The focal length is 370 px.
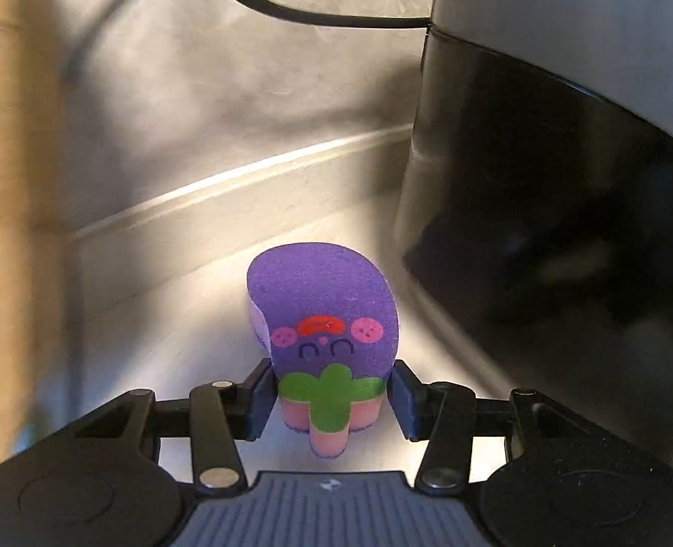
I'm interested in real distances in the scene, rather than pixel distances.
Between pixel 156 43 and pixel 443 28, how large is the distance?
161 millimetres

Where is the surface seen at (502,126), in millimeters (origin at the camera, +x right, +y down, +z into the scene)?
(67, -60, 135)

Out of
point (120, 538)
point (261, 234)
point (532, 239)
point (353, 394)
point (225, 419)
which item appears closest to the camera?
point (120, 538)

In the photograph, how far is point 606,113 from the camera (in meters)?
0.09

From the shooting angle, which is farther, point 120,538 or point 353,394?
point 353,394

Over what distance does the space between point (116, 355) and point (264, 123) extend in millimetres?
194

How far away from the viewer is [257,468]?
171 millimetres

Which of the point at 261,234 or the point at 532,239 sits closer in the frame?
the point at 532,239

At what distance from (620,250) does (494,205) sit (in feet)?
0.20

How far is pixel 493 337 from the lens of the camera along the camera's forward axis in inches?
7.15

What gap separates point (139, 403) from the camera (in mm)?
78

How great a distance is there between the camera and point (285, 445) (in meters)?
0.18

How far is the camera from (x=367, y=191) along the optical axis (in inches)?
13.28

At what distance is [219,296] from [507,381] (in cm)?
19.4

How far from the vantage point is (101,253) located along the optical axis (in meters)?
0.22

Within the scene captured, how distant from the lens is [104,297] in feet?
0.77

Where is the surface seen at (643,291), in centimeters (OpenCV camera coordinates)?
(11.4, 0.6, 10.6)

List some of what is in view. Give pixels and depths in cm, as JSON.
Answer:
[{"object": "purple sponge", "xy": [327, 341], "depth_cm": 13.3}, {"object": "dark appliance", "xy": [580, 219], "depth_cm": 12.1}]
